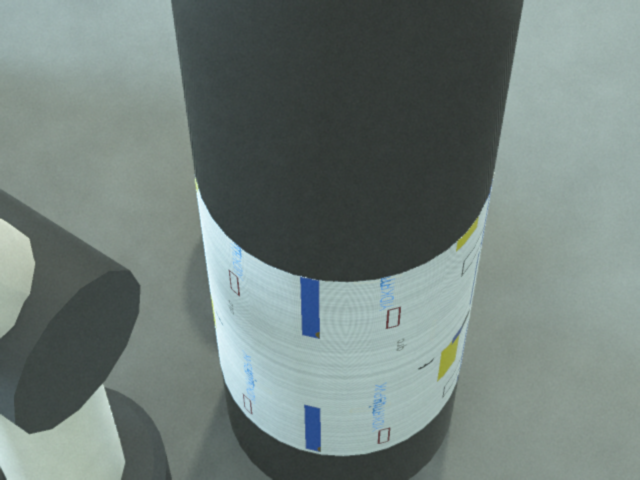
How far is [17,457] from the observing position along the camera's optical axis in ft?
1.40

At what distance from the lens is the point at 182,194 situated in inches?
22.99

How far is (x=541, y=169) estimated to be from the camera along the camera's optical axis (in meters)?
0.59

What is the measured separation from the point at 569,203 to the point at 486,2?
10.82 inches

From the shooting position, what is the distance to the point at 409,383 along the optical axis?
0.44 m

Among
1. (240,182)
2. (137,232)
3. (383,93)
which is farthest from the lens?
(137,232)

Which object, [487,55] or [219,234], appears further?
[219,234]

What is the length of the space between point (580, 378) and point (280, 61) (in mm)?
267

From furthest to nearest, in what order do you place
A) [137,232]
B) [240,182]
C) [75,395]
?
1. [137,232]
2. [75,395]
3. [240,182]

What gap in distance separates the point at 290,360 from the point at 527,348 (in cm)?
15.0

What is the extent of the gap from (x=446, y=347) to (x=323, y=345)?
2.00 inches

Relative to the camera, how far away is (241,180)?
354mm

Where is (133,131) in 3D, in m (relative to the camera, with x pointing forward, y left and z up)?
(0.603, 0.082, 0.048)

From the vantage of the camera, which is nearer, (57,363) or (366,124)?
(366,124)

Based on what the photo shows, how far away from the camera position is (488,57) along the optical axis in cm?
32.2

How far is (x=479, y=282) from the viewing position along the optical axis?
0.56m

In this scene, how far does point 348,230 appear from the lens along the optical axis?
35.7 cm

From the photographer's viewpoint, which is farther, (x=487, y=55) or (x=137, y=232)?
(x=137, y=232)

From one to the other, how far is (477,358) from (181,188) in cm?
14.6

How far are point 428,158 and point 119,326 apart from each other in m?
0.11

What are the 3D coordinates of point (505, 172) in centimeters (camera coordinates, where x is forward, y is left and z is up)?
(59.0, -8.0, 2.9)

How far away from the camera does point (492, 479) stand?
0.51 meters

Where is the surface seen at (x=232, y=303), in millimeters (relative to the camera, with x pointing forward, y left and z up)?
(419, 27, -19)
